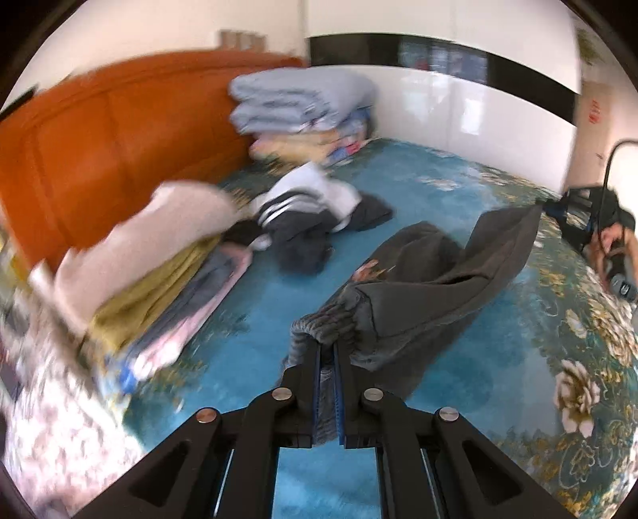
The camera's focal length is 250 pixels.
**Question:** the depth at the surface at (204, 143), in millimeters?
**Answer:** ~750 millimeters

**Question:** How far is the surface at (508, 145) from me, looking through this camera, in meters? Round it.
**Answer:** ~1.15 meters

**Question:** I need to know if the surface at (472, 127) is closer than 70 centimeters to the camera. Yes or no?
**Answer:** No

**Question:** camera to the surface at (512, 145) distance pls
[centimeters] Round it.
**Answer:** ~113 centimeters

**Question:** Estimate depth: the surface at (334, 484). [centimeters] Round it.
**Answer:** ~21 centimeters

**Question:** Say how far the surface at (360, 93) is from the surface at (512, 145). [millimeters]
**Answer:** ~1200 millimeters

